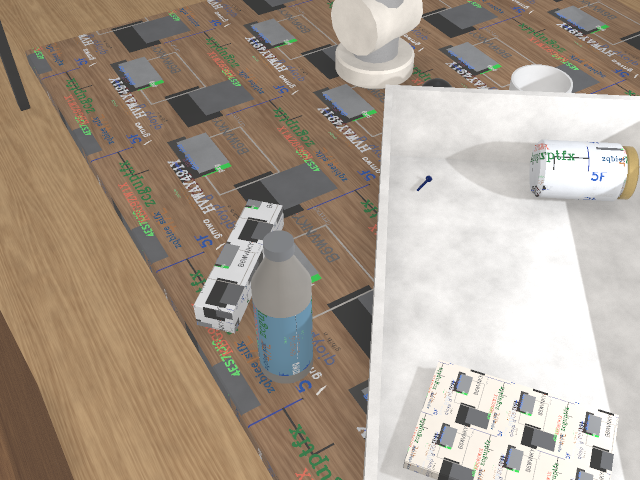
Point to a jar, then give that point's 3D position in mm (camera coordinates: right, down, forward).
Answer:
(583, 170), at (348, -92, 968)

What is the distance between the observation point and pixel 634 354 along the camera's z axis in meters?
0.84

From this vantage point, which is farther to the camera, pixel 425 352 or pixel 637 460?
pixel 425 352

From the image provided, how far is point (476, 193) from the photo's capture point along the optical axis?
103.5cm

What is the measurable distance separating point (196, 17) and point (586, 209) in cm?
81.5

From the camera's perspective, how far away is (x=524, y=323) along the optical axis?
87.1cm

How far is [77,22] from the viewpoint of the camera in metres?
3.20

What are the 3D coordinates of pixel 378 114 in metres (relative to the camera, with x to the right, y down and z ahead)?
(0.094, -0.201, 1.174)

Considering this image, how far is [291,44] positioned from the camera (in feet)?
4.36

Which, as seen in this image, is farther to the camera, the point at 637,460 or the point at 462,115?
the point at 462,115

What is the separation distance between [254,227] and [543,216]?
0.40 metres

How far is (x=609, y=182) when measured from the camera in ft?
3.18

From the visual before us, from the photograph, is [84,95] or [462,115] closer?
[462,115]

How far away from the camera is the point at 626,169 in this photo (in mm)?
967

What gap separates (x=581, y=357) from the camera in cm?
83.6

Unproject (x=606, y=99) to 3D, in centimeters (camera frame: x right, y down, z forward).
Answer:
(38.9, -19.1, 99.3)

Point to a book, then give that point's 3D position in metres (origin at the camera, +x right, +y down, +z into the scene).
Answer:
[507,432], at (0.193, 0.198, 0.754)

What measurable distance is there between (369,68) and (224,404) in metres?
1.00

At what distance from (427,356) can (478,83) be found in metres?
0.58
